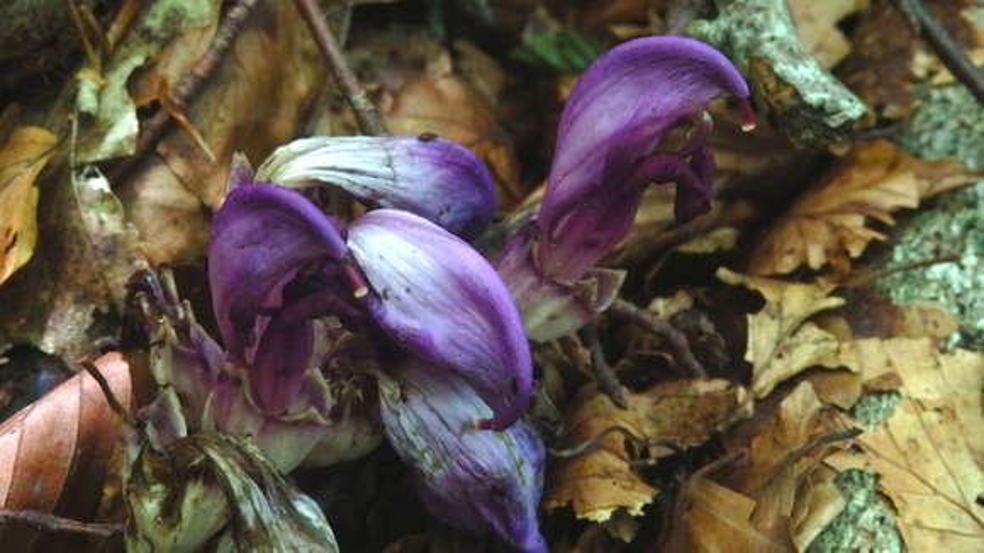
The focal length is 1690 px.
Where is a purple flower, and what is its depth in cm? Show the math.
Position in the image: (613, 172)
Opposite edges: (528, 331), (691, 39)
Span in pixels = √((691 − 528)² + (331 − 39)²) = 334 px
Real span ≈ 4.7 cm
Distance = focal length × real span ÷ span in pixels = 1690 × 4.7 ÷ 334 = 23.8 cm
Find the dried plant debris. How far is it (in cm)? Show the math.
Position in the image: (852, 209)
Opposite edges: (750, 267), (956, 161)
Span in pixels = √((956 − 750)² + (267 − 161)²) = 232 px
Real span ≈ 4.1 cm
Distance = focal length × real span ÷ span in pixels = 1690 × 4.1 ÷ 232 = 29.9 cm
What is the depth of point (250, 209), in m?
0.218
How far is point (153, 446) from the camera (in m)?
0.231
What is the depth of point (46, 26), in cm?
28.2
